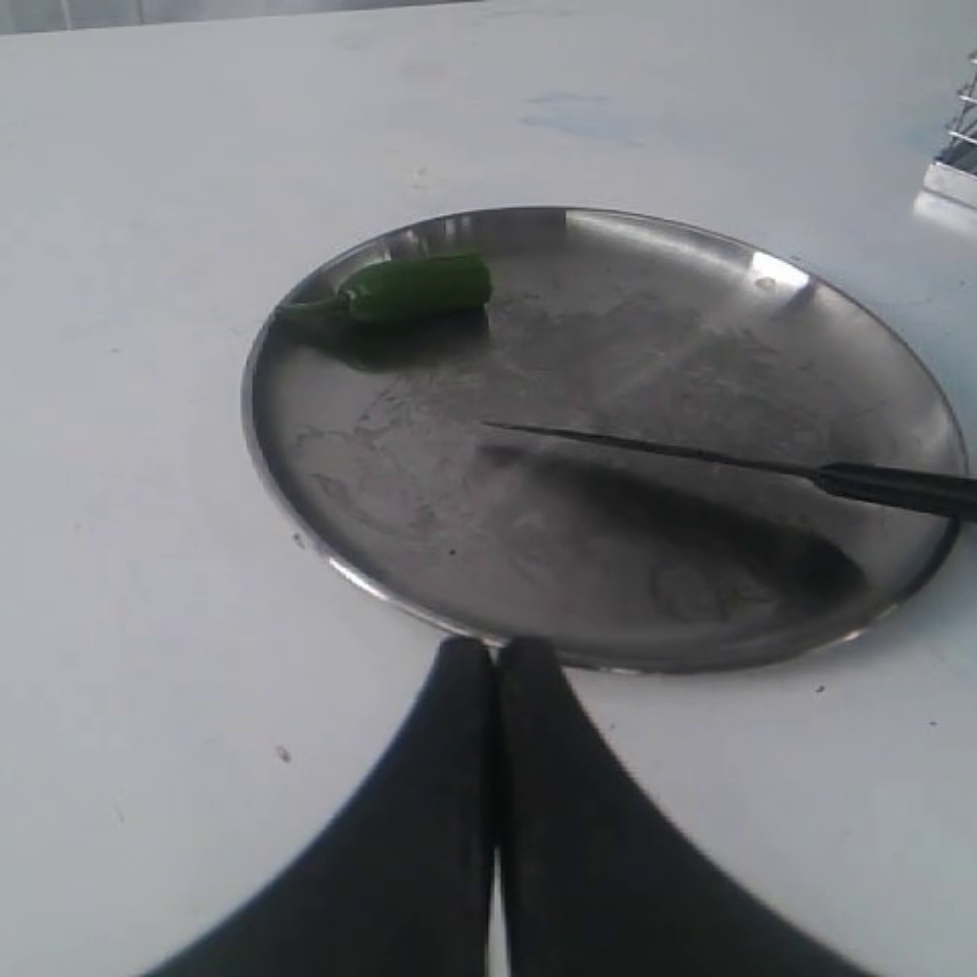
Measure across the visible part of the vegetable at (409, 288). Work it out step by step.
Actual size ≈ 8.7 cm
Opposite edges: (279, 310), (488, 275)
Size in the image = √((488 - 279)² + (310 - 275)²) = 212 px
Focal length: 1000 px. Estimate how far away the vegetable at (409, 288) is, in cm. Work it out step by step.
Distance from the camera = focal length · actual size / size in the image = 1000 · 8.7 / 212 = 41.0 cm
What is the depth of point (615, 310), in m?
0.43
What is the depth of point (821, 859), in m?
0.24
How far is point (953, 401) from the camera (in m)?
0.40
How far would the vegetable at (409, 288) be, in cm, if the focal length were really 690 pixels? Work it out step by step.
Distance from the camera = focal length · actual size / size in the image = 690 · 8.7 / 212 = 28.3 cm
